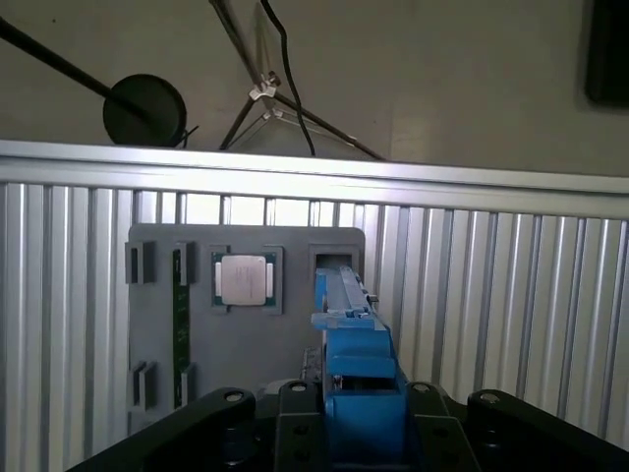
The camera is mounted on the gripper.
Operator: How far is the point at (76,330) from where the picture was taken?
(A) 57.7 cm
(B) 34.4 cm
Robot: (B)
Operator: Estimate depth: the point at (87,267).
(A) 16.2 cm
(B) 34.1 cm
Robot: (B)
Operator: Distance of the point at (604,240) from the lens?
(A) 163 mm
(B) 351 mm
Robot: (B)
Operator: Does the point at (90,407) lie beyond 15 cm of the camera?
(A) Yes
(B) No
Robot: (A)
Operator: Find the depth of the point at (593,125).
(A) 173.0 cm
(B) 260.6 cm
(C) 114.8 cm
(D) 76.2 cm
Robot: (C)
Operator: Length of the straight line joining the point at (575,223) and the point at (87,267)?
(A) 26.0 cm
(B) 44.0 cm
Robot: (B)
